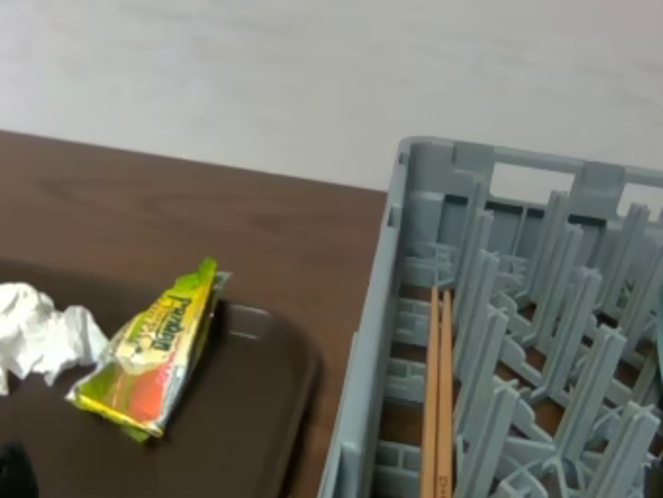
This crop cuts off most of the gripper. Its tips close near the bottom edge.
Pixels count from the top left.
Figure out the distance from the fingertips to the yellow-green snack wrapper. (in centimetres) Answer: 25.4 centimetres
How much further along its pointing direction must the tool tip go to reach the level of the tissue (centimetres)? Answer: 23.2 centimetres
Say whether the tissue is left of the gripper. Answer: yes
